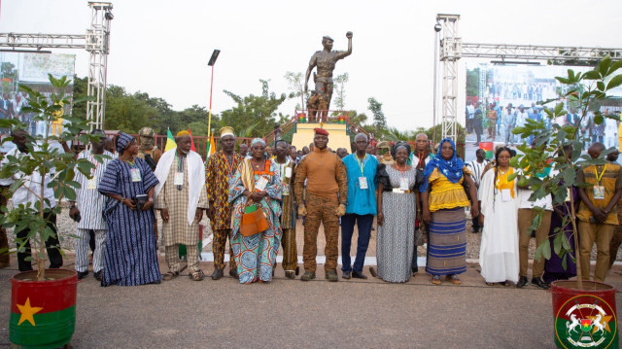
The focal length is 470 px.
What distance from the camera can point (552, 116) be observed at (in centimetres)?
359

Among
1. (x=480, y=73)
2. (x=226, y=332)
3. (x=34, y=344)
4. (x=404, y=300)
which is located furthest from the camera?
(x=480, y=73)

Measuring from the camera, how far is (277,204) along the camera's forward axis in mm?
6035

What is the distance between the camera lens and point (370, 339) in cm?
399

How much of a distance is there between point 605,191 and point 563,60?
1822 centimetres

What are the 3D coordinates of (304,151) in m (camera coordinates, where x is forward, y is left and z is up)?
(12.58, 0.17, 0.62)

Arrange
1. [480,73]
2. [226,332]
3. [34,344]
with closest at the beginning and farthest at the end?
[34,344]
[226,332]
[480,73]

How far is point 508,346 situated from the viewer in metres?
3.90

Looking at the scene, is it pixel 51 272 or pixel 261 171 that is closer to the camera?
pixel 51 272

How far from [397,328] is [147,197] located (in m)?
3.29

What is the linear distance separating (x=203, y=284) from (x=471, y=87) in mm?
18178

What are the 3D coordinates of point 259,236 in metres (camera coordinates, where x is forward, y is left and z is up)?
(5.96, 0.66, -0.79)

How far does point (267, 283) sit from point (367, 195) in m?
1.70

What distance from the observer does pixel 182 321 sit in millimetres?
4352

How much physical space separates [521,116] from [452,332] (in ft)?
64.0

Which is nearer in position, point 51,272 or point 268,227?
point 51,272

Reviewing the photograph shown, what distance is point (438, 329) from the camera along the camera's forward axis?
4289mm

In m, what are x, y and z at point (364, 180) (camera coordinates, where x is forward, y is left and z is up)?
(6.16, -0.71, -0.08)

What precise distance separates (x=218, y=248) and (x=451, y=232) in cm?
300

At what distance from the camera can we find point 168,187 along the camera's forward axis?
5973mm

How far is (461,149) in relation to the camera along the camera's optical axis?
47.7 feet

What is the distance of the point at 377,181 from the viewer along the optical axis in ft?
20.7
